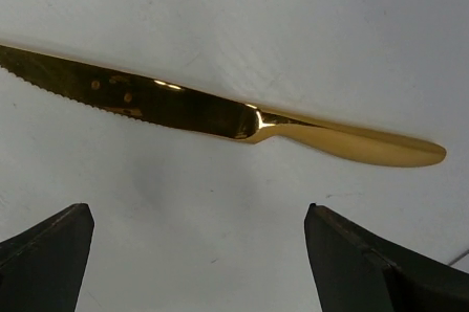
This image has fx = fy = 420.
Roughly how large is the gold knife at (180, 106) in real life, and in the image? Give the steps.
Physical span ≈ 20.4 cm
Edge pixels: (0, 65), (430, 164)
Span in pixels = √((430 - 0)² + (164 - 65)²) = 441 px
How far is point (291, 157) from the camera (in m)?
0.195
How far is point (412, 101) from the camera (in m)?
0.195
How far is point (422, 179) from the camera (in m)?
0.217
